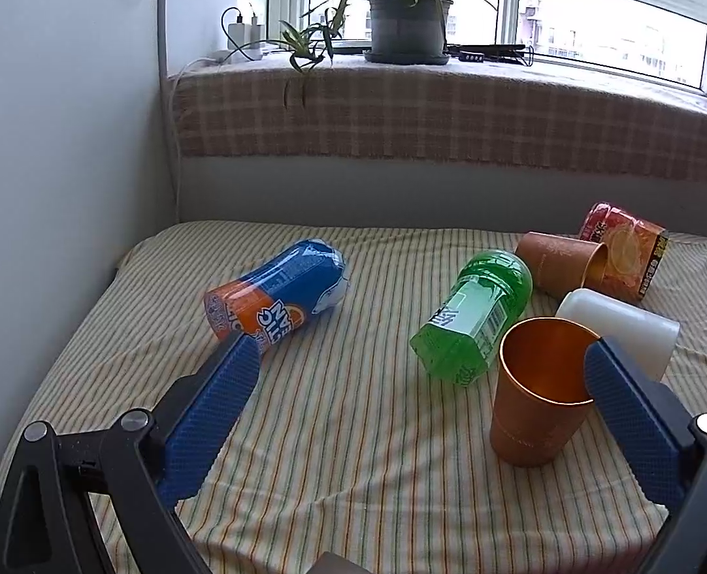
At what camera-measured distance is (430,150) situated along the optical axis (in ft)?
1.764

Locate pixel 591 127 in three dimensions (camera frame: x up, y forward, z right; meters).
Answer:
(0.229, 0.483, 0.347)

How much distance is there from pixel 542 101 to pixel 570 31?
2.899 feet

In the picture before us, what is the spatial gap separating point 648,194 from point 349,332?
1.808 feet

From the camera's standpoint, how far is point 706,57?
34.85 inches

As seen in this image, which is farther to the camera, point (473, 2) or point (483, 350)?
point (473, 2)

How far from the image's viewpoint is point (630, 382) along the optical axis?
0.247 ft

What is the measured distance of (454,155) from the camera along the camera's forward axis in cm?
53.7

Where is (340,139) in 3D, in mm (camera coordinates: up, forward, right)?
(207, 544, -22)

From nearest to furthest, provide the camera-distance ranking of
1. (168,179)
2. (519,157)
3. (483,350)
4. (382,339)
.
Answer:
(483,350) → (382,339) → (519,157) → (168,179)

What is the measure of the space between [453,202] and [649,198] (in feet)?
1.132

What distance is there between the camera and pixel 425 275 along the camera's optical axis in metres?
0.418

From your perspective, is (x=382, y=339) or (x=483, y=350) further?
(x=382, y=339)

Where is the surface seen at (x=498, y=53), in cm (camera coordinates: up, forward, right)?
(52.7, 75.8, 31.9)

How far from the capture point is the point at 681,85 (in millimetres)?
988

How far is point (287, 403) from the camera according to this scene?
286 millimetres

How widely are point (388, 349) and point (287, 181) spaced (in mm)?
356

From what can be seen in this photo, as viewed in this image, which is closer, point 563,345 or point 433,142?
point 563,345

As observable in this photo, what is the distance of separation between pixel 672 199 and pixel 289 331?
0.652m

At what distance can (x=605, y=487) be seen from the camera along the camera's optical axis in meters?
0.202

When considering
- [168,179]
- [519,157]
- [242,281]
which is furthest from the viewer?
[168,179]

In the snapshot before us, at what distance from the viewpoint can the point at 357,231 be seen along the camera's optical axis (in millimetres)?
496

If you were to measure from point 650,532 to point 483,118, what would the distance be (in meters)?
0.522
